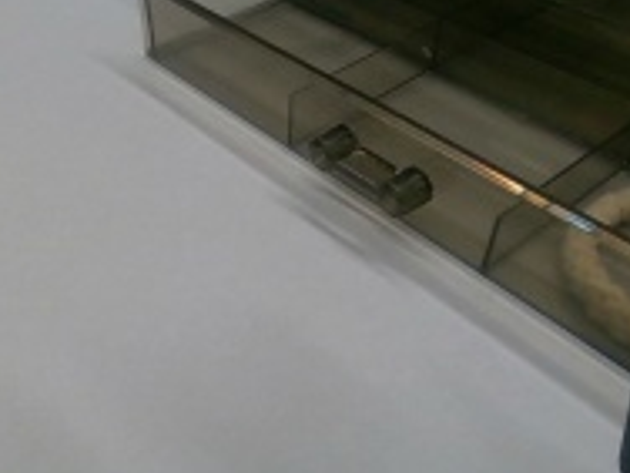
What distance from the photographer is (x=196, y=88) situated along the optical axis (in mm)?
249

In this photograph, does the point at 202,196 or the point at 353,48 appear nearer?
the point at 202,196

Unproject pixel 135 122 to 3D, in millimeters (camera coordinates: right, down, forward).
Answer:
(-58, -37, 231)

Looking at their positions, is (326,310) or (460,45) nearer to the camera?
(326,310)

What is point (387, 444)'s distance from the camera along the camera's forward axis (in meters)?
0.149

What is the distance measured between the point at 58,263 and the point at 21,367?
0.113 feet

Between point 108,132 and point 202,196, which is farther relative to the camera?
point 108,132

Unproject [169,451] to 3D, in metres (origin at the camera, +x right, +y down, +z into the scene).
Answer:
(-0.029, 0.043, 0.141)

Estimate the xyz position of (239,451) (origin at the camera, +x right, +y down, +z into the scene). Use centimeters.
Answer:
(-1.5, 4.3, 14.4)

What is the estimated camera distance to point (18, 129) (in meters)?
0.224

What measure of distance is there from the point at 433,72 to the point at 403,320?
110mm

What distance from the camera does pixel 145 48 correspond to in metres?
0.261

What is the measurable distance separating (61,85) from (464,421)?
17.5cm

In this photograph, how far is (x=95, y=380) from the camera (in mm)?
152

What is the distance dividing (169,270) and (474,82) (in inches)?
4.89

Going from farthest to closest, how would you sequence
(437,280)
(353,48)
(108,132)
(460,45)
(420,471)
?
(353,48) → (460,45) → (108,132) → (437,280) → (420,471)

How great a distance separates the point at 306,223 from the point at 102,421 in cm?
8.1

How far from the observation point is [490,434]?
0.154 m

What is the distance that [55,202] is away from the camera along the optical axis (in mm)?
198

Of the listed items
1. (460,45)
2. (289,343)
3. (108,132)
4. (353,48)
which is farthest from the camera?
(353,48)

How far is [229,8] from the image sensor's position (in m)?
0.276

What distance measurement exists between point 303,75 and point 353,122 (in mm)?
20

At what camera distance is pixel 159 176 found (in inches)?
8.29
